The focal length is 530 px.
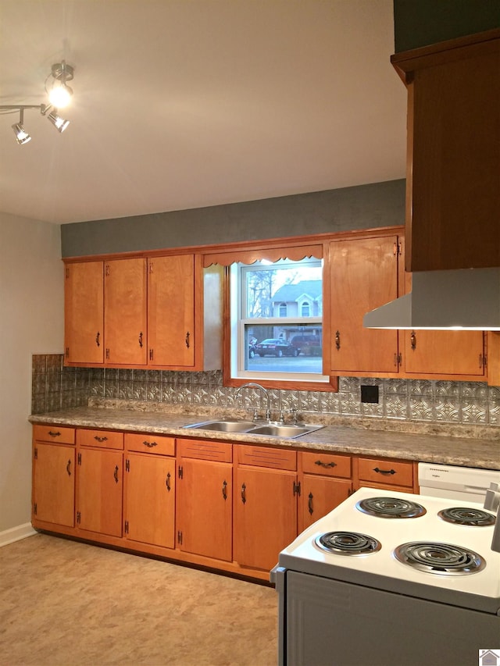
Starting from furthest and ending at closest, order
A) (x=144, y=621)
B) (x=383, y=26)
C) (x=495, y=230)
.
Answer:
(x=144, y=621) > (x=383, y=26) > (x=495, y=230)

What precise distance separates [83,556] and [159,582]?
0.79m

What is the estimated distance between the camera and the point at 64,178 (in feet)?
11.0

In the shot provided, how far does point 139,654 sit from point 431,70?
9.34ft

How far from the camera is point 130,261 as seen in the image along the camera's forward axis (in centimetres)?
441

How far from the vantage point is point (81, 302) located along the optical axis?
4.66 m

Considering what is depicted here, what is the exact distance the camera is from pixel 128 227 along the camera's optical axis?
439cm

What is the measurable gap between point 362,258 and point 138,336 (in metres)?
1.93

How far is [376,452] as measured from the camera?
3.06 m

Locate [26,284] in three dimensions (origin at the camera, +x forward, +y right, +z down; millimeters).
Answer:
(4426, -1862, -403)

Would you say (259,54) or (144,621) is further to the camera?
(144,621)

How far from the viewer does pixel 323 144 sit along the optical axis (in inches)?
110

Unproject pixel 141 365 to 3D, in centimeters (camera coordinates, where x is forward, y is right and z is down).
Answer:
(435, -89, 27)

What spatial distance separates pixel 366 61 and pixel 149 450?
116 inches

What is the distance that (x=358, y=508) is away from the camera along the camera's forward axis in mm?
2006

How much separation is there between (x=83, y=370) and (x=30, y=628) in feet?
7.96

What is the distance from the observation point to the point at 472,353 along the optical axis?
3.18 m

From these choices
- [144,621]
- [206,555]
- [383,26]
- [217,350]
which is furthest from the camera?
[217,350]

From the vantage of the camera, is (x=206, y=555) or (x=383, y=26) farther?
(x=206, y=555)

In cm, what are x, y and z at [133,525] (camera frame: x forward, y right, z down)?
(396, -86, 144)

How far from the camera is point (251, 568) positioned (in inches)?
138

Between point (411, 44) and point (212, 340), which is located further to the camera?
point (212, 340)

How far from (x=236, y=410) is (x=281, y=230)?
4.80ft
